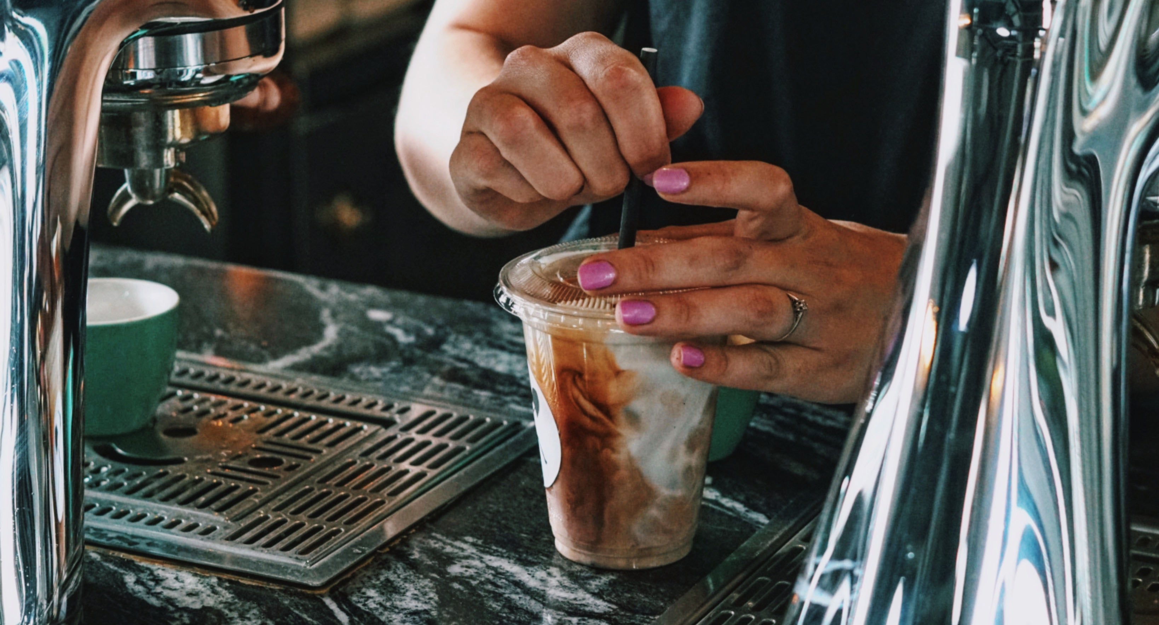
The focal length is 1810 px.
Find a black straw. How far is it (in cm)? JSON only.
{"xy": [635, 182], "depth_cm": 76.2}
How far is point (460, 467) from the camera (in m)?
0.853
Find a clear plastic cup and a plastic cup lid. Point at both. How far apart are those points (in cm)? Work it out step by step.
Clear plastic cup: at (609, 418), depth ≈ 73.6 cm
Plastic cup lid: at (558, 282), depth ≈ 74.5 cm
Offset in the image plane ≈ 5.9 cm
Depth offset = 74.5 - 73.6 = 0.9 cm
Straight-line distance = sqrt(offset in the image plane^2 + depth offset^2) = sqrt(5.9^2 + 0.9^2) = 6.0 cm
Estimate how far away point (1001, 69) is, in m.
0.539
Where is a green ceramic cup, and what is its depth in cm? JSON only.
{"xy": [126, 353], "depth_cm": 86.1}
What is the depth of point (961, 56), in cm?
54.3
